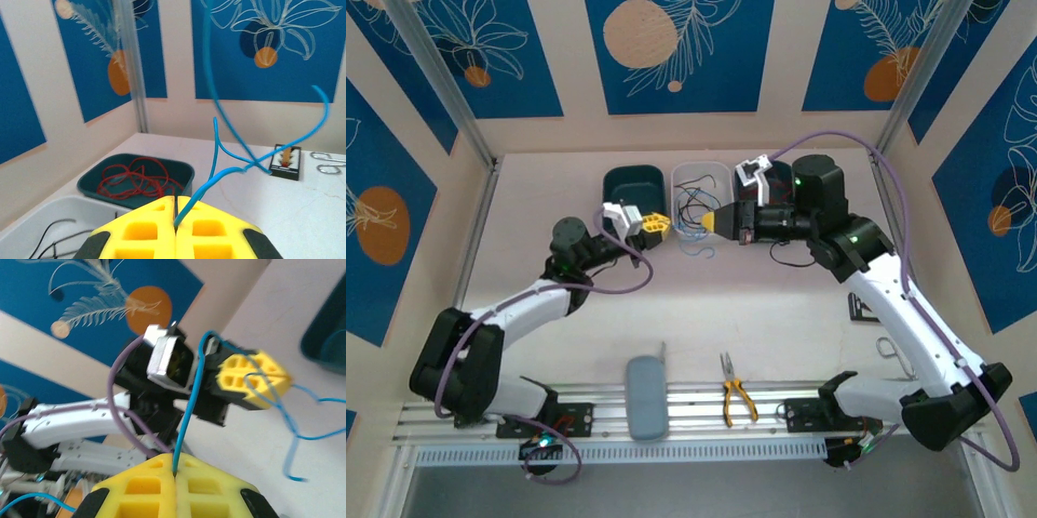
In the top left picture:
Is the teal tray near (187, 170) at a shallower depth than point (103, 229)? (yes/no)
No.
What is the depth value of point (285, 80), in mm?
I'd estimate 627 mm.
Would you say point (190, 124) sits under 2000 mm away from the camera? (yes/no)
Yes.
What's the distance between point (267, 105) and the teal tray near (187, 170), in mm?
Close to 367 mm.
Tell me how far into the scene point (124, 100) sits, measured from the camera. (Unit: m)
Its depth is about 0.800 m.
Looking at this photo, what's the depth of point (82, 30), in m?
Roughly 0.601 m.
